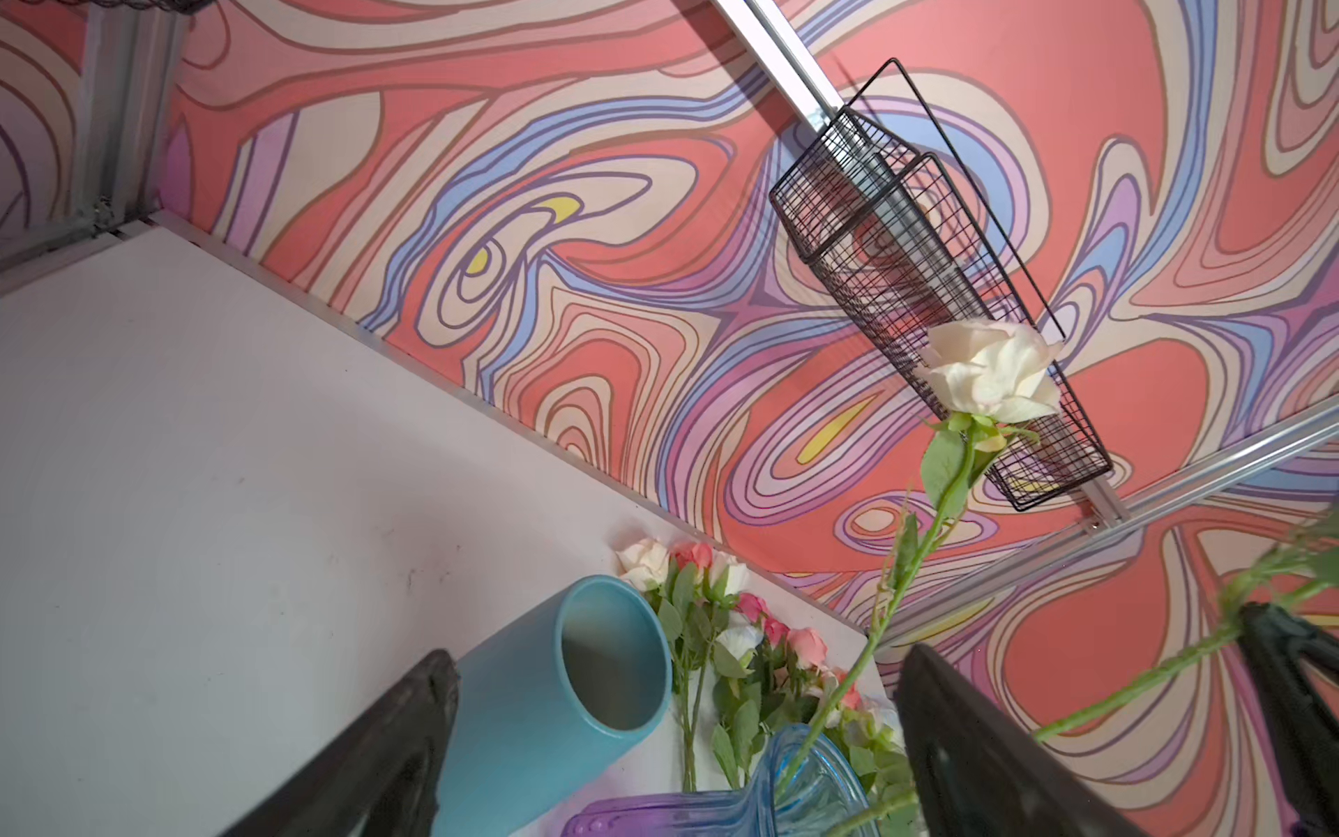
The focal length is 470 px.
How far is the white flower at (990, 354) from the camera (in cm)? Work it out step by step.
True size ≈ 4.9 cm
Edges: (984, 415), (994, 321)
Size in the image = sqrt((994 - 984)^2 + (415 - 321)^2) = 95 px
Distance from the camera = focal length * true size / size in the image = 470 * 4.9 / 95 = 24.2 cm
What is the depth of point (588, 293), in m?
0.520
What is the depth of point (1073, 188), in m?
0.485
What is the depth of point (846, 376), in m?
0.604
